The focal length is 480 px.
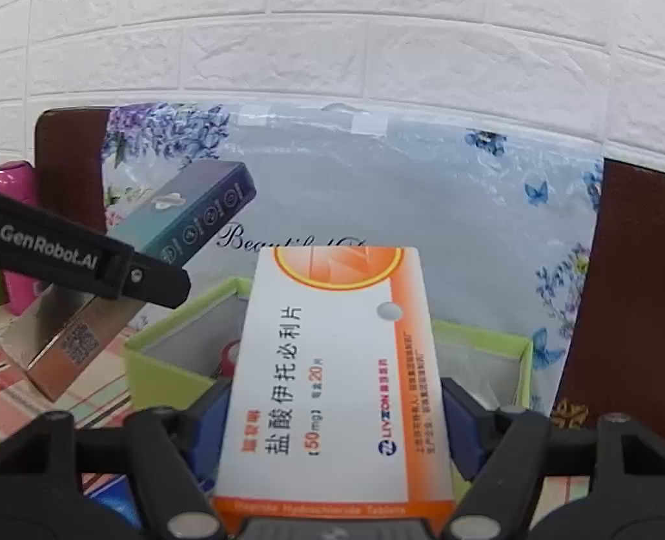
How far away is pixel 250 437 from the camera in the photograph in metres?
0.117

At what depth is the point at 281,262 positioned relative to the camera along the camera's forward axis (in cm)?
17.0

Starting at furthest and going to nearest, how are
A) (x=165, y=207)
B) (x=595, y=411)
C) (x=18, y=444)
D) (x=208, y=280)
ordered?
1. (x=208, y=280)
2. (x=595, y=411)
3. (x=165, y=207)
4. (x=18, y=444)

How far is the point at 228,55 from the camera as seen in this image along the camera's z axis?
418 mm

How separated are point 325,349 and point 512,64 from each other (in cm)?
30.3

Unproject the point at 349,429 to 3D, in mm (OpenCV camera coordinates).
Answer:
(4, 41, 119)

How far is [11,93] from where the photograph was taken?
0.555 metres

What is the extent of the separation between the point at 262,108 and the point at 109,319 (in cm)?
27.7

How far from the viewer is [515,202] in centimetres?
34.1

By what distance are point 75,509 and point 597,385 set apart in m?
0.402

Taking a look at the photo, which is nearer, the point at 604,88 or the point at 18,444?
the point at 18,444

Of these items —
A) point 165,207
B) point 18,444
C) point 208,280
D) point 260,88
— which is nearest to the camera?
point 18,444

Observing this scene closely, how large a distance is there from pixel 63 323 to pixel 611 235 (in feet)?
1.165

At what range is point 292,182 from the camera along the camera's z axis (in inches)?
15.91

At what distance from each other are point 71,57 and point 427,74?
1.425 ft

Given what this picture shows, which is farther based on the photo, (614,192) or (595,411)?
(595,411)

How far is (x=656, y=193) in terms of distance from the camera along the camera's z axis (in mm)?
298

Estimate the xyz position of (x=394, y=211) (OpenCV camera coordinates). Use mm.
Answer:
(50, -47, 379)

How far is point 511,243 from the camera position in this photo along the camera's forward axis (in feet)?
1.151

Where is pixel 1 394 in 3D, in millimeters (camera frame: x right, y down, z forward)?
(-315, 119, 367)

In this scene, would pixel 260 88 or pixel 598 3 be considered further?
pixel 260 88

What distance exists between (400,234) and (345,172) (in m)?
0.067

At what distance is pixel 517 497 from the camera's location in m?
0.063
